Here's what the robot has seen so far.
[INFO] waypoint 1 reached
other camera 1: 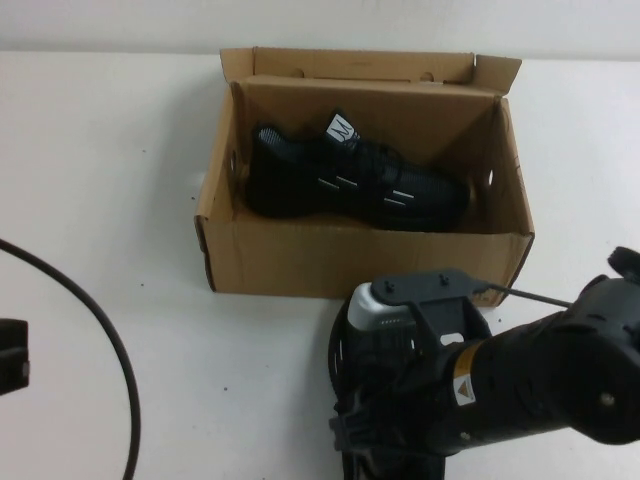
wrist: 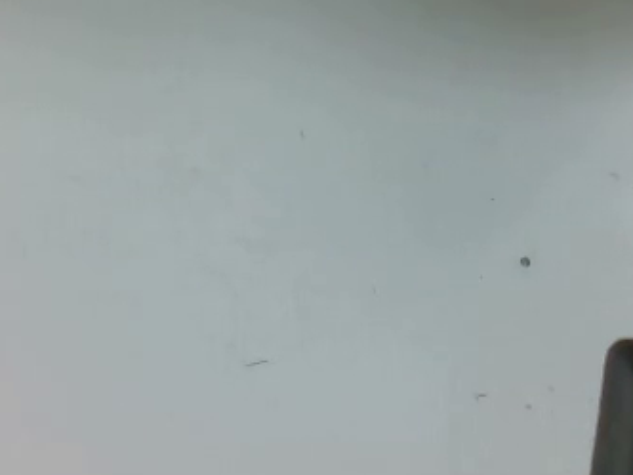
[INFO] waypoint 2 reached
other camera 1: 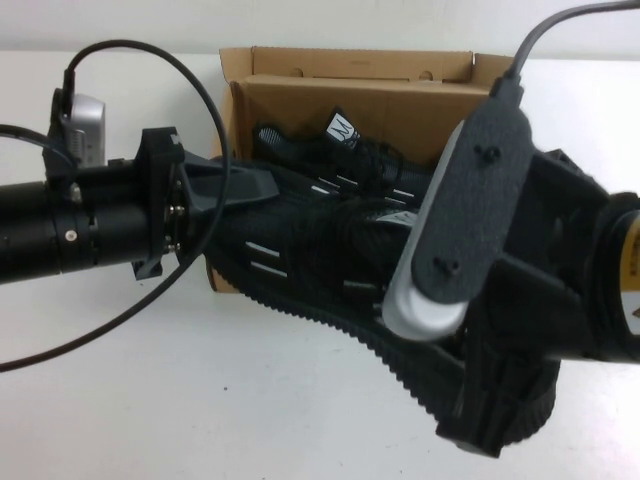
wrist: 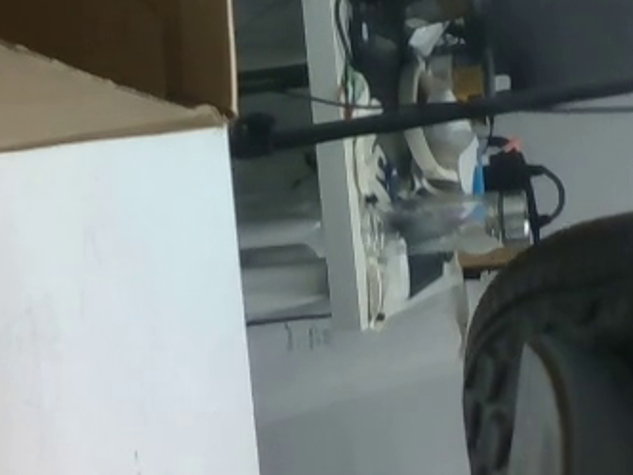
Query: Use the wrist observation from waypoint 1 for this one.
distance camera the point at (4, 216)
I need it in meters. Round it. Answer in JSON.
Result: {"value_m": 0.32}
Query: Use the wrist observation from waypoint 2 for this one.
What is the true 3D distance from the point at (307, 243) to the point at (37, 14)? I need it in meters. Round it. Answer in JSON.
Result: {"value_m": 1.71}
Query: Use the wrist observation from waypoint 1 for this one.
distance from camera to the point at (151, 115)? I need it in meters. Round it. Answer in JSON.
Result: {"value_m": 0.34}
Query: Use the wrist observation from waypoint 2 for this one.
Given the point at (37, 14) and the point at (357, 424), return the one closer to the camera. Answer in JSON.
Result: {"value": "point at (37, 14)"}
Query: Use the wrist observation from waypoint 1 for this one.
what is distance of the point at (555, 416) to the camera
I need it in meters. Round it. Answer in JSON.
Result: {"value_m": 0.34}
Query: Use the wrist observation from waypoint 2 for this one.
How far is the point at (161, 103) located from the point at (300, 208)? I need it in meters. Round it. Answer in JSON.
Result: {"value_m": 1.76}
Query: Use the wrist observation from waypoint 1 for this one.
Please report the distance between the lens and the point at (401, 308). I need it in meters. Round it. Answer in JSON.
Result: {"value_m": 0.34}
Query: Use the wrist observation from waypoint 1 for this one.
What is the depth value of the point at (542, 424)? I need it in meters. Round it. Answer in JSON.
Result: {"value_m": 0.34}
